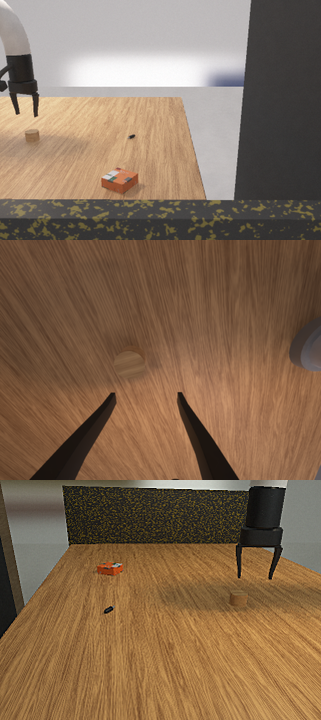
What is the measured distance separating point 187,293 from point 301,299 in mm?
168

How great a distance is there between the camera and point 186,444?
0.884 ft

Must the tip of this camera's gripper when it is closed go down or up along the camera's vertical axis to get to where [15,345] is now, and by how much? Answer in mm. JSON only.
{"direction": "up", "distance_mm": 61}

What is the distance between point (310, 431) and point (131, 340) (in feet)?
1.533

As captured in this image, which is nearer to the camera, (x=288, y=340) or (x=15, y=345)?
(x=15, y=345)

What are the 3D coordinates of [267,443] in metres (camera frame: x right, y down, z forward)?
(0.266, 0.207, 0.287)

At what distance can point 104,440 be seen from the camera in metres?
0.249

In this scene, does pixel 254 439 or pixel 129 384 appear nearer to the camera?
pixel 129 384

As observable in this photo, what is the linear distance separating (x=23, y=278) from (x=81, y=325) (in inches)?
3.06

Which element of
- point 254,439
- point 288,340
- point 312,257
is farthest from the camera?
point 254,439

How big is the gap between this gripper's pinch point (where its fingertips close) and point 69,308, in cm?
15.7

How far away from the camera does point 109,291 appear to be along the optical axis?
150 mm

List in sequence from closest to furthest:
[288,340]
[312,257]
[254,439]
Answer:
[312,257], [288,340], [254,439]

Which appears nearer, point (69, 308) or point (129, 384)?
point (69, 308)

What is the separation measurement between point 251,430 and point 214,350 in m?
0.229

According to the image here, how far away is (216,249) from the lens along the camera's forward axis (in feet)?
0.464

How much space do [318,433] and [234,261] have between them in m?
0.449

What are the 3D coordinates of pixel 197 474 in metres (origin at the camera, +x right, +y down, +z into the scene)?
(0.103, 0.316, 0.318)

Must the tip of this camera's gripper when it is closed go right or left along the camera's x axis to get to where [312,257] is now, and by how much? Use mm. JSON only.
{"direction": "right", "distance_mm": 212}

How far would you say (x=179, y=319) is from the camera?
168 millimetres

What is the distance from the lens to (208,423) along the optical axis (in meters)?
0.250

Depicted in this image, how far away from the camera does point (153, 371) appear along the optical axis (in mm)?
196

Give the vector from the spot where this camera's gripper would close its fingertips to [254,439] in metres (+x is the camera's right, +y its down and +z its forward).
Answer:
(0.241, 0.151, 0.155)

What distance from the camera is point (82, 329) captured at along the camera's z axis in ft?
0.541

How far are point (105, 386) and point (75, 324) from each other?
0.353 feet

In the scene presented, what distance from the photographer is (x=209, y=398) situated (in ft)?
0.736

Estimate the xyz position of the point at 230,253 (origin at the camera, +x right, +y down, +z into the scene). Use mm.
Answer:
(87, -133, 144)
